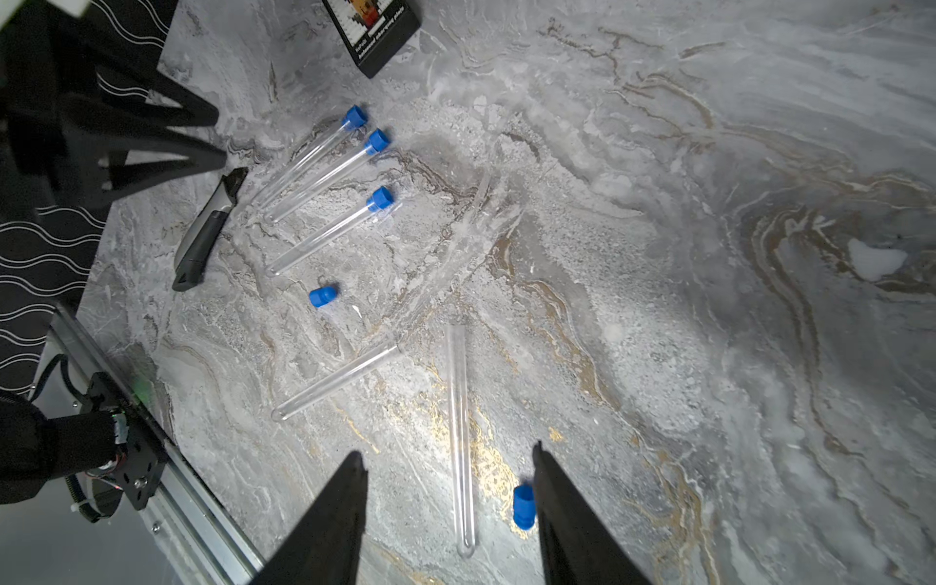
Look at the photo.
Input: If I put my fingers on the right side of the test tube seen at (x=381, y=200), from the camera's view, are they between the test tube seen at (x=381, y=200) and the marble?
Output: yes
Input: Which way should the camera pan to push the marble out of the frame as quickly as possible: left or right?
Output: left
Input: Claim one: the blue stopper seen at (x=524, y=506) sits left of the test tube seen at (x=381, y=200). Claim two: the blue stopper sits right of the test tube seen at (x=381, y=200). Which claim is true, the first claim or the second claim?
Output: the second claim
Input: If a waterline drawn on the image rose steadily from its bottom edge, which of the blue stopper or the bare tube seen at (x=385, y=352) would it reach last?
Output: the bare tube
